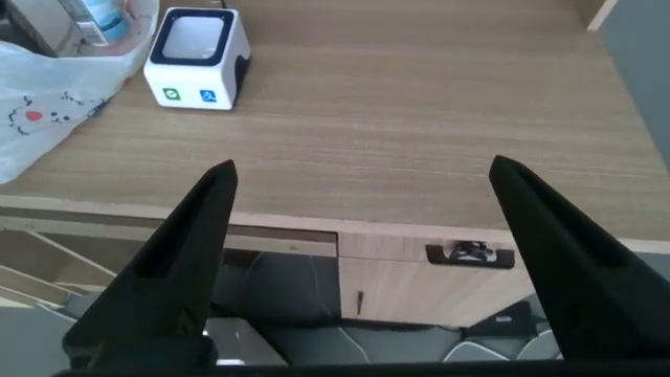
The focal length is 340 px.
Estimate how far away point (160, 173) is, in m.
0.384
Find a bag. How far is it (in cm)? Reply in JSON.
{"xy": [47, 105], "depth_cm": 37.4}
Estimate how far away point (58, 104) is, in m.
0.383
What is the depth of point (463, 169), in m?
0.384
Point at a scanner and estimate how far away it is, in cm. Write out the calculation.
Location: (197, 70)
Edges: (148, 55), (248, 61)
Size in pixels = sqrt((248 - 148)^2 + (61 - 55)^2) = 100 px
True size ≈ 11.7 cm
Depth = focal length * true size / size in pixels = 340 * 11.7 / 100 = 39.8 cm
